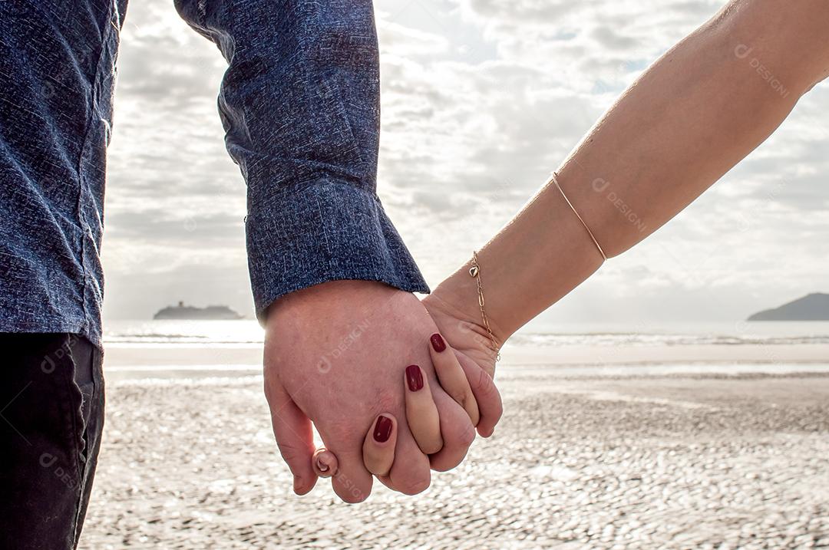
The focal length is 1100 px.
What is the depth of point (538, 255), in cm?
54.3
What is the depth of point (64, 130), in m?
0.38
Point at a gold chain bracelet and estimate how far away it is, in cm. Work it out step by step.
Position in the image: (482, 303)
Endpoints: (472, 251), (497, 360)
Apparent size = sqrt((497 - 472)^2 + (360 - 251)^2) = 112 px
Real size: about 5.8 cm
Distance from the camera = focal length * real size / apparent size = 1100 * 5.8 / 112 = 57.0 cm
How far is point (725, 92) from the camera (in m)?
0.51
